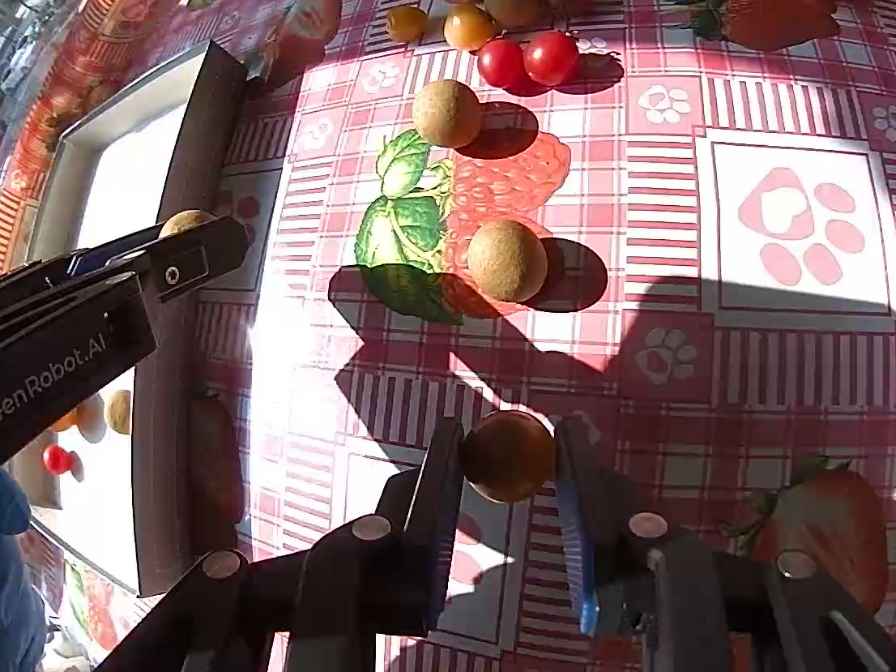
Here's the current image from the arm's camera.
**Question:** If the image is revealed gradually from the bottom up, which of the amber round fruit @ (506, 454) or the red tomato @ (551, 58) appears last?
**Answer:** The red tomato.

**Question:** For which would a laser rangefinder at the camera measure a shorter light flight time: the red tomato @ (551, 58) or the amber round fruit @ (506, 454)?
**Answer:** The amber round fruit.

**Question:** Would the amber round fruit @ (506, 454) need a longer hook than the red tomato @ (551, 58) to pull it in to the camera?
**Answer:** No.

